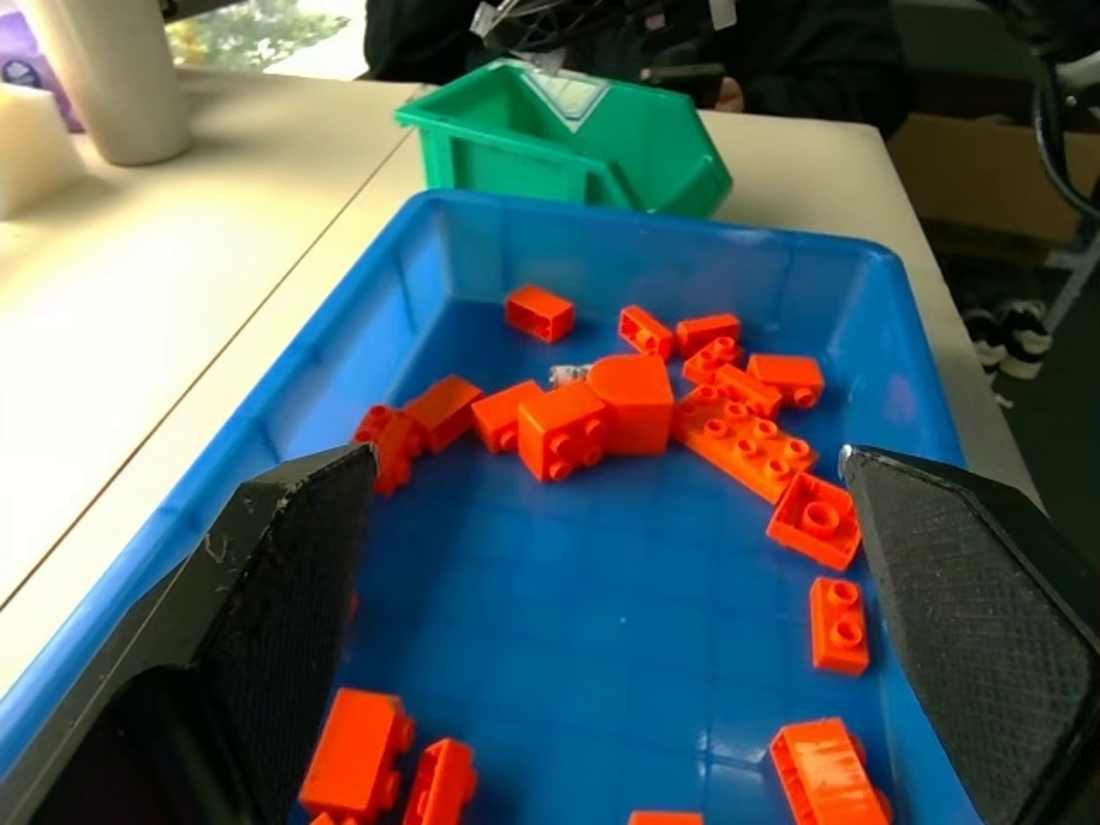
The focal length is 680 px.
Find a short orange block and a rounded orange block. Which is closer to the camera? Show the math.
Short orange block: pixel (837, 619), depth ≈ 22.0 cm
Rounded orange block: pixel (631, 385), depth ≈ 26.9 cm
Depths: 22.0 < 26.9
Answer: short orange block
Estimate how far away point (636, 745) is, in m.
0.200
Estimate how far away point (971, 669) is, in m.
0.068
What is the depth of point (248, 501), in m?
0.071
